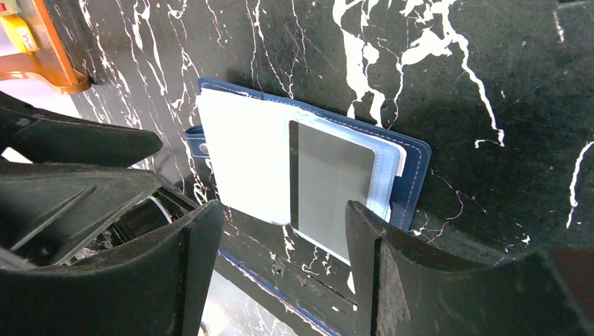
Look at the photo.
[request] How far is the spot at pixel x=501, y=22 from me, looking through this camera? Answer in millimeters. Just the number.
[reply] 98
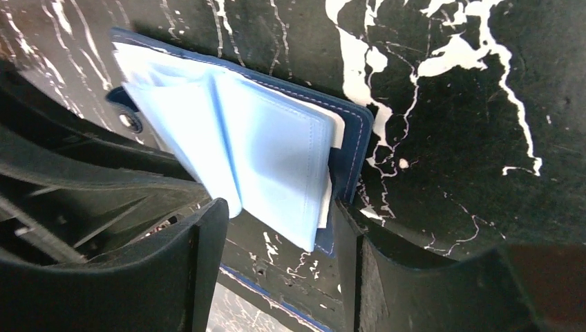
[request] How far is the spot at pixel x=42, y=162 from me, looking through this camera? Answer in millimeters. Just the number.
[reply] 131
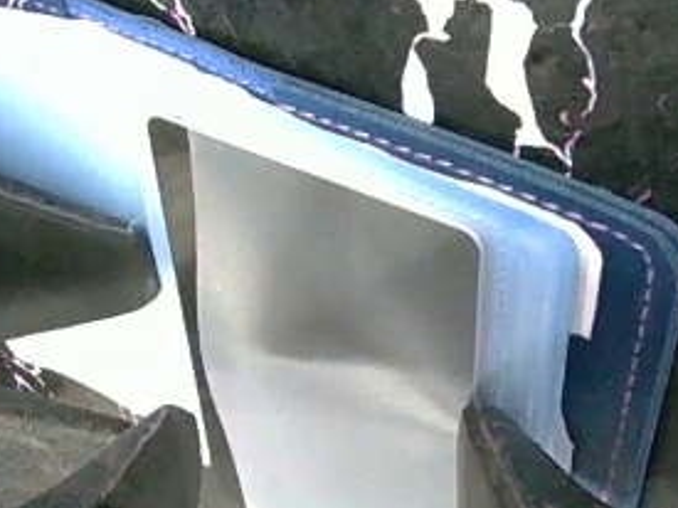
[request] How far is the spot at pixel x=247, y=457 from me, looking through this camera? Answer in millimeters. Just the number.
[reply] 191
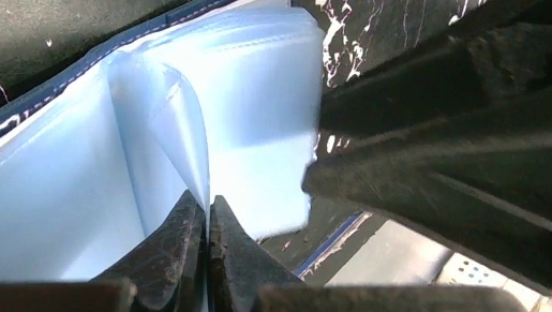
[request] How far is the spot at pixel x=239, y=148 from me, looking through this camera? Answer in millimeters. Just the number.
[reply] 154
